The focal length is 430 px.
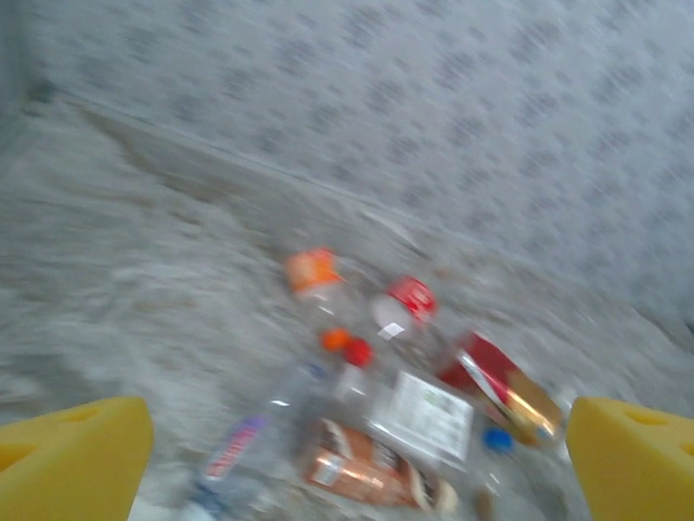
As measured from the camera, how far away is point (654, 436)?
7.0 centimetres

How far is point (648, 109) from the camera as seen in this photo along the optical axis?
502 mm

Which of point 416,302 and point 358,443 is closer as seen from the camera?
point 358,443

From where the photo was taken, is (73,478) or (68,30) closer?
(73,478)

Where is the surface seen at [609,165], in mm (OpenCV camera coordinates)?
(348, -129, 570)

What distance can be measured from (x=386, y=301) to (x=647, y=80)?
0.387 meters

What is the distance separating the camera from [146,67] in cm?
52.7

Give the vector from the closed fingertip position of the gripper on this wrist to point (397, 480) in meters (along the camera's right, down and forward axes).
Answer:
(0.040, 0.167, 0.298)

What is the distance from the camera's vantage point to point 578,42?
17.78 inches

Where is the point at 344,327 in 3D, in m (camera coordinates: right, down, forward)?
(-0.010, 0.080, 0.518)

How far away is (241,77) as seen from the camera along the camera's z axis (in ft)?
1.724

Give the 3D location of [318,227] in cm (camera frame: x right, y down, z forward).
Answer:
(-4.7, -4.7, 58.9)

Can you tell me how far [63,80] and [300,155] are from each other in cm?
32.3

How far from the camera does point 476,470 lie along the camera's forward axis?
0.483m

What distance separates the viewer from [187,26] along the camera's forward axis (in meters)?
0.481

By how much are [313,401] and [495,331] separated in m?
0.294

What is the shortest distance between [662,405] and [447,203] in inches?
18.11

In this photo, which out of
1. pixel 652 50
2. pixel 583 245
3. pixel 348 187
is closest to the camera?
pixel 652 50

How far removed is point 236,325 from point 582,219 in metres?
0.534

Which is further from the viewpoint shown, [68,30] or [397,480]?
[68,30]

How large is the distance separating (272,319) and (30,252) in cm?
25.4

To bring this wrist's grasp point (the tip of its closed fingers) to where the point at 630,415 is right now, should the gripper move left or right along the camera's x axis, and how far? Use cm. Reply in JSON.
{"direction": "right", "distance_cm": 5.1}

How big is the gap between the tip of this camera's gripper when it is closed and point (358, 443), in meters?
0.323

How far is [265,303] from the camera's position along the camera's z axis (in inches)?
19.49

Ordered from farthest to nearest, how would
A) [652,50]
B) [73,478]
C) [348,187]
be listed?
[348,187] > [652,50] > [73,478]

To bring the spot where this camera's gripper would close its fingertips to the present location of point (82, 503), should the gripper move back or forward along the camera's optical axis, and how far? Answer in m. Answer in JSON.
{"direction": "back", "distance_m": 0.021}

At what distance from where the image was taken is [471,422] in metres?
0.454
